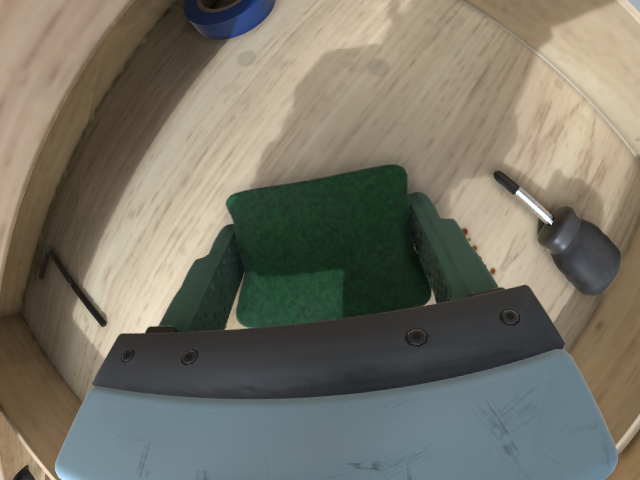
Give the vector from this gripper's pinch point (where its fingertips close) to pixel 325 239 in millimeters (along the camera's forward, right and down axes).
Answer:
(-21, 1, 7)

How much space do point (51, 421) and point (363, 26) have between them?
38.1 centimetres

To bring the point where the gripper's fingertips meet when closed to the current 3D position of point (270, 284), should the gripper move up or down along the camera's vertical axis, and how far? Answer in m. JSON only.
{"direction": "down", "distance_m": 0.027}

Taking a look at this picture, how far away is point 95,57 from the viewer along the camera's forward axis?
155 mm

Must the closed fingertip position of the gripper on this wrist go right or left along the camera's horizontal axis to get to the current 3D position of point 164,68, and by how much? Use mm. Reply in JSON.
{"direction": "left", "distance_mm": 113}

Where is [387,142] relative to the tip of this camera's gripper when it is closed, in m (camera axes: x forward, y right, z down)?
(0.006, 0.035, -0.046)

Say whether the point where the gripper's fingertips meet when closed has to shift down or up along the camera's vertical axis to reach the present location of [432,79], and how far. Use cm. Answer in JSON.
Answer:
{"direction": "up", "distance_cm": 8.6}

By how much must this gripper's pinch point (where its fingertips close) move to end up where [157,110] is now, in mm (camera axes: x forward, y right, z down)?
(26, -113, -82)

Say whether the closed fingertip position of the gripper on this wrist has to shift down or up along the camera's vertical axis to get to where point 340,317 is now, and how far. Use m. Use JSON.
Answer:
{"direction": "down", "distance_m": 0.041}

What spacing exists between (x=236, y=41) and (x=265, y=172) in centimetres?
9.7

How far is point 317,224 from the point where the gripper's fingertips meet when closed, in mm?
21

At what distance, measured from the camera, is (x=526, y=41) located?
0.462 feet

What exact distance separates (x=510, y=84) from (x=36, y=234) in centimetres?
38.7

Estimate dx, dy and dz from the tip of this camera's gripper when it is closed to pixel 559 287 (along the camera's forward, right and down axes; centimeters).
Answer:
(-0.7, 14.2, 3.6)

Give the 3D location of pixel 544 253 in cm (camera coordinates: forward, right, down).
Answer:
(14.7, 13.1, 0.8)

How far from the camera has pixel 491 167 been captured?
0.495 ft

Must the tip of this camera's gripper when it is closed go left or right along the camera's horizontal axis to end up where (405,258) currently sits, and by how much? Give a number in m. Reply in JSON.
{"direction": "right", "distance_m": 0.035}

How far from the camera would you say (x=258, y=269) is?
0.451 ft

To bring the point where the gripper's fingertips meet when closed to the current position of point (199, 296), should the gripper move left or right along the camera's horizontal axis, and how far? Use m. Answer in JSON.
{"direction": "left", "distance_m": 0.046}

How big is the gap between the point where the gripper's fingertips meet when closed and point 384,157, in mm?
50
